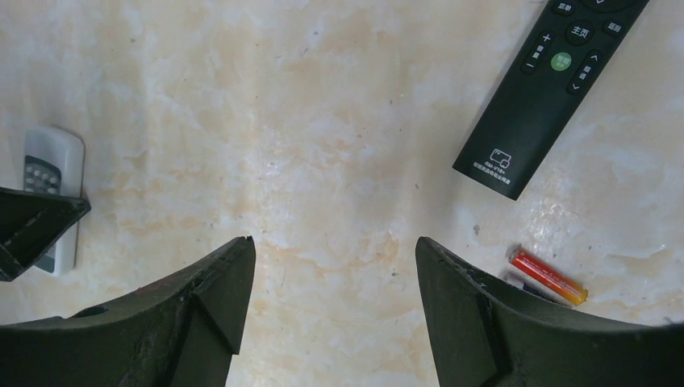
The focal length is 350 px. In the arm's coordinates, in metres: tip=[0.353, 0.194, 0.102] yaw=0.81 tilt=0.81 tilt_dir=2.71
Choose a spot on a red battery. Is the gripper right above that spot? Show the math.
Red battery: at (521, 258)
Going straight down, the gripper lands at: (376, 213)
Offset right in the image ≈ 0.086 m
Offset up in the image ≈ -0.021 m
Image right, in the arm's axes = (cos(yaw), sin(yaw)) = (cos(0.81), sin(0.81)) = (0.689, 0.724)
Image up, in the arm's axes = (-sin(yaw), cos(yaw)) = (-0.724, 0.689)
Move = offset right * image right + offset up * image up = 0.086 * (0.689, 0.724) + (-0.021) * (-0.724, 0.689) = (0.074, 0.048) m
New position = tip + move = (0.353, 0.194) + (0.074, 0.048) = (0.427, 0.242) m
Length of the move = sqrt(0.074^2 + 0.048^2) = 0.088 m
Lined up (within 0.02 m)? 0.088 >= 0.02, so no
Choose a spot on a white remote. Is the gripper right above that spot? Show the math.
White remote: at (56, 149)
Going straight down, the gripper lands at: (376, 213)
Offset right in the image ≈ -0.273 m
Offset up in the image ≈ 0.043 m
Image right, in the arm's axes = (cos(yaw), sin(yaw)) = (cos(0.81), sin(0.81)) = (0.689, 0.724)
Image up, in the arm's axes = (-sin(yaw), cos(yaw)) = (-0.724, 0.689)
Move = offset right * image right + offset up * image up = -0.273 * (0.689, 0.724) + 0.043 * (-0.724, 0.689) = (-0.219, -0.168) m
New position = tip + move = (0.353, 0.194) + (-0.219, -0.168) = (0.134, 0.026) m
Length of the move = sqrt((-0.219)^2 + (-0.168)^2) = 0.276 m
Lined up (within 0.02 m)? 0.276 >= 0.02, so no
